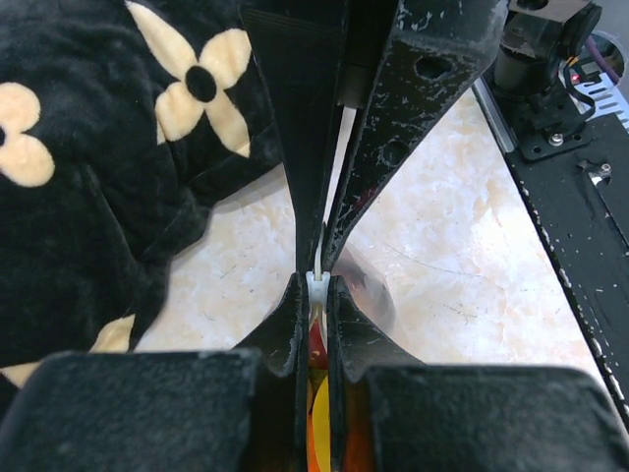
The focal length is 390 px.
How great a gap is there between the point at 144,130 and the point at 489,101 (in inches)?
14.75

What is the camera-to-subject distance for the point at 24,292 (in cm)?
34.5

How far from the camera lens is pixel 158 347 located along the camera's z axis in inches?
17.33

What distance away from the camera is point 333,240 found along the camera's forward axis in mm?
141

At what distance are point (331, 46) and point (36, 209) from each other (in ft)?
1.199

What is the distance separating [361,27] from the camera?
0.091m

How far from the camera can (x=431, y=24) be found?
0.238ft

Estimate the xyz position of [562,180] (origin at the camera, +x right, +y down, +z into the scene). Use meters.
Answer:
(0.247, -0.057, 0.387)

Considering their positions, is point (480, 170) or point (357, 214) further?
point (480, 170)

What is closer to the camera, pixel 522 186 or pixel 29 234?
pixel 29 234

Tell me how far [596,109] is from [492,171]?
123 mm

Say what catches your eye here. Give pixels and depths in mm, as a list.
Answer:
- zipper (317, 283): 136 mm

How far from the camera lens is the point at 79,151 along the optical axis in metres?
0.353

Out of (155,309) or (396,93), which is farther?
(155,309)

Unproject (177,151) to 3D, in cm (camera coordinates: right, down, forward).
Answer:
(-15.1, -9.0, 40.7)

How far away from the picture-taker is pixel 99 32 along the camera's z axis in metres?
0.363

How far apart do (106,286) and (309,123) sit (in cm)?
37.2

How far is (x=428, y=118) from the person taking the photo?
96mm
